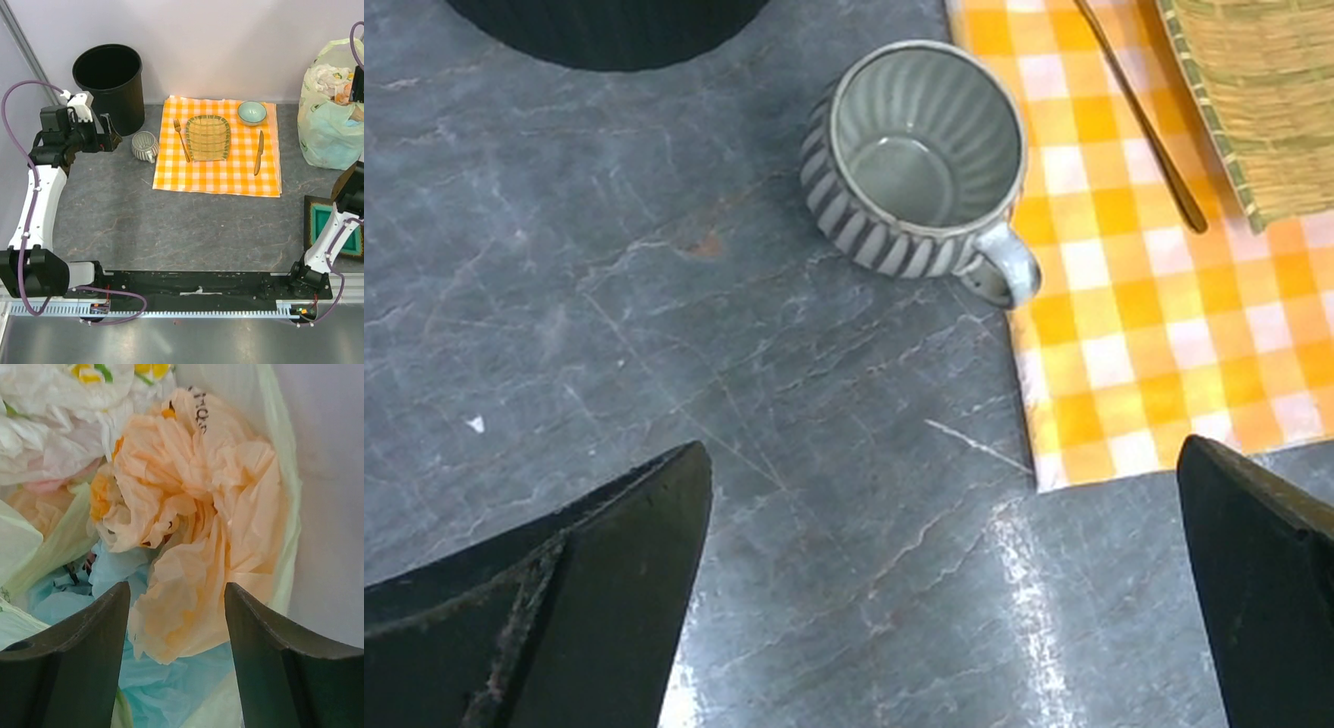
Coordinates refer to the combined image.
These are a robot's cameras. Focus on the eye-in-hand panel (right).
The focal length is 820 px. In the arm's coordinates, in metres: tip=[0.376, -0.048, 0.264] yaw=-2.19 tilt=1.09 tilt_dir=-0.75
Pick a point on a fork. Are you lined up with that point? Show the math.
Fork: pixel (1108, 64)
Where the gripper would land, going straight down: (829, 499)
Error right in the picture ≈ 0.147 m
Error up in the picture ≈ 0.236 m
Picture right, in the arm's axes = (cos(yaw), sin(yaw)) = (cos(-2.19), sin(-2.19)) = (-0.580, -0.814)
Picture up, in the arm's axes = (-sin(yaw), cos(yaw)) = (0.814, -0.580)
Move = error right · picture right + error up · picture up = 0.147 · (-0.580, -0.814) + 0.236 · (0.814, -0.580) = (0.107, -0.257) m
Goal = tip + move = (0.376, -0.048) + (0.107, -0.257) = (0.483, -0.305) m
Length of the move = √(0.107² + (-0.257)²) = 0.278 m
Lined up (within 0.02 m)? 0.278 ≥ 0.02, so no
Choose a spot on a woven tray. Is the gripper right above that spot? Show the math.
Woven tray: pixel (1297, 32)
Where the gripper would land, going straight down: (829, 499)
Error right in the picture ≈ 0.268 m
Error up in the picture ≈ 0.271 m
Picture right, in the arm's axes = (cos(yaw), sin(yaw)) = (cos(-2.19), sin(-2.19)) = (-0.580, -0.814)
Picture up, in the arm's axes = (-sin(yaw), cos(yaw)) = (0.814, -0.580)
Move = error right · picture right + error up · picture up = 0.268 · (-0.580, -0.814) + 0.271 · (0.814, -0.580) = (0.065, -0.375) m
Goal = tip + move = (0.376, -0.048) + (0.065, -0.375) = (0.441, -0.423) m
Length of the move = √(0.065² + (-0.375)²) = 0.381 m
Lined up (within 0.02 m)? 0.381 ≥ 0.02, so no
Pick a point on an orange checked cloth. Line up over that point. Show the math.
Orange checked cloth: pixel (1275, 336)
Where the gripper would land, going straight down: (829, 499)
Error right in the picture ≈ 0.244 m
Error up in the picture ≈ 0.088 m
Picture right, in the arm's axes = (cos(yaw), sin(yaw)) = (cos(-2.19), sin(-2.19)) = (-0.580, -0.814)
Picture up, in the arm's axes = (-sin(yaw), cos(yaw)) = (0.814, -0.580)
Move = error right · picture right + error up · picture up = 0.244 · (-0.580, -0.814) + 0.088 · (0.814, -0.580) = (-0.070, -0.250) m
Goal = tip + move = (0.376, -0.048) + (-0.070, -0.250) = (0.306, -0.298) m
Length of the move = √((-0.070)² + (-0.250)²) = 0.260 m
Lined up before moving (within 0.02 m)? 0.260 ≥ 0.02, so no
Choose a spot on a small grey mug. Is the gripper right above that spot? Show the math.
Small grey mug: pixel (910, 158)
Where the gripper would land, going straight down: (829, 499)
Error right in the picture ≈ 0.035 m
Error up in the picture ≈ 0.170 m
Picture right, in the arm's axes = (cos(yaw), sin(yaw)) = (cos(-2.19), sin(-2.19)) = (-0.580, -0.814)
Picture up, in the arm's axes = (-sin(yaw), cos(yaw)) = (0.814, -0.580)
Move = error right · picture right + error up · picture up = 0.035 · (-0.580, -0.814) + 0.170 · (0.814, -0.580) = (0.118, -0.127) m
Goal = tip + move = (0.376, -0.048) + (0.118, -0.127) = (0.494, -0.175) m
Length of the move = √(0.118² + (-0.127)²) = 0.173 m
Lined up (within 0.02 m)? 0.173 ≥ 0.02, so no
